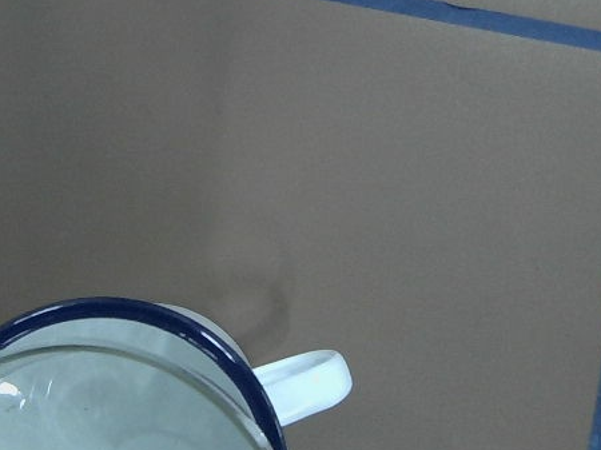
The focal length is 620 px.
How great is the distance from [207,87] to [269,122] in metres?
0.033

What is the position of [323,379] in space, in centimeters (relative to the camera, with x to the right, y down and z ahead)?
(0.8, 5.4, 21.8)

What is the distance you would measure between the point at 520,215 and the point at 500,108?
5.1 cm

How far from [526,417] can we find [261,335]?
126mm

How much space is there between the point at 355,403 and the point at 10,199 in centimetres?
18.3

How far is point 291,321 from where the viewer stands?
0.928 ft

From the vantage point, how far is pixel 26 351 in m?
0.175

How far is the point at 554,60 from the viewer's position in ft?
0.984

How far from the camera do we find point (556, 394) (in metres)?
0.290

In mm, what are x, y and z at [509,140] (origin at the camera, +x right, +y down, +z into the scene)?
(97, -39, 296)

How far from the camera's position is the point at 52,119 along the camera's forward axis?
280 millimetres

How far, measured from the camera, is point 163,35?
0.941 ft

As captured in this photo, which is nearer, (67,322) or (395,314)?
(67,322)

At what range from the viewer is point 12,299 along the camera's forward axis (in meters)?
0.273

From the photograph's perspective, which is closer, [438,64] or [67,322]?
[67,322]

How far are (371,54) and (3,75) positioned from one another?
0.172m

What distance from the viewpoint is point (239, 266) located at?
0.283 metres

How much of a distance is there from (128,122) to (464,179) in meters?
0.157

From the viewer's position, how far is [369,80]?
293 mm

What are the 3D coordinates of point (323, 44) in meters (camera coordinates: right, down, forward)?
(0.011, -0.085, 0.292)
